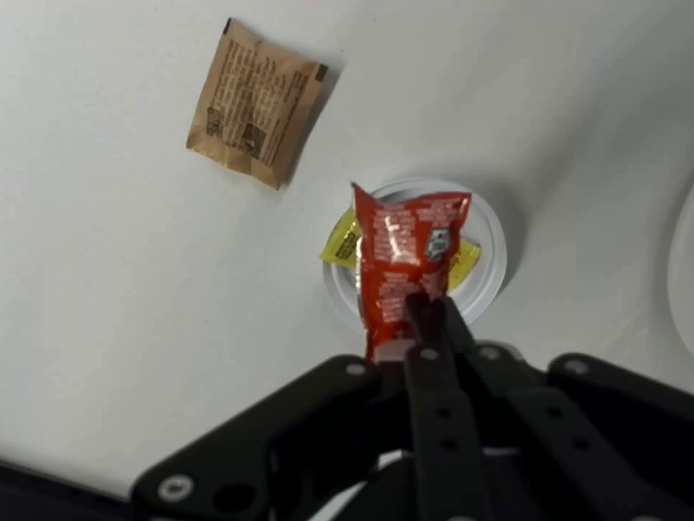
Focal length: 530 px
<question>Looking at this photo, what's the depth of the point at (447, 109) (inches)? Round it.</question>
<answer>10 inches</answer>
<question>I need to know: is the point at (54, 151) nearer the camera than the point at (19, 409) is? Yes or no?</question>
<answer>yes</answer>
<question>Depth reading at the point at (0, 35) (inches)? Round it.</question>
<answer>9 inches</answer>
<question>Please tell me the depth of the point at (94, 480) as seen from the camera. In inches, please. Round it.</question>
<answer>14 inches</answer>
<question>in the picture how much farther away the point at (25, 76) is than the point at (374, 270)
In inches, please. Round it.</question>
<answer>3 inches</answer>
